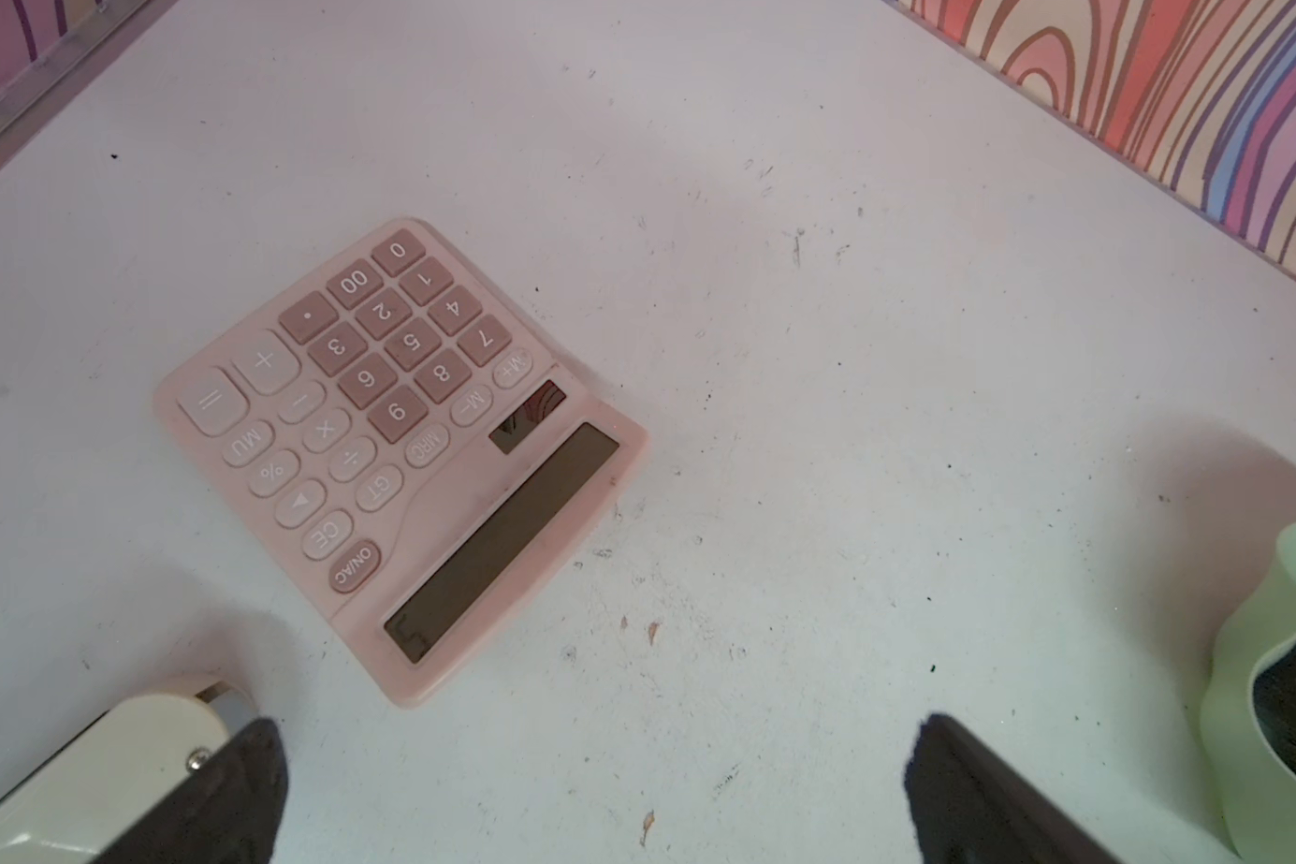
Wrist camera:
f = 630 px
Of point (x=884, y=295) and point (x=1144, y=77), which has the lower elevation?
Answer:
point (x=884, y=295)
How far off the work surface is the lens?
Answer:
0.253 m
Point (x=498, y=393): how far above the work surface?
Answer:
0.024 m
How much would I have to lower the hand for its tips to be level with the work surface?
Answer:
0.151 m
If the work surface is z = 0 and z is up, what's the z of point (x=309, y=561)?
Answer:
0.023 m
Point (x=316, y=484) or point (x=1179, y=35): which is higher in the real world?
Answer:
point (x=1179, y=35)
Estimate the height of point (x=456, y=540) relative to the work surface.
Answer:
0.030 m
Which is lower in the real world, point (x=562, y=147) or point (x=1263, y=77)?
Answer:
point (x=562, y=147)
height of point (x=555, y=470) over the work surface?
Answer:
0.033 m
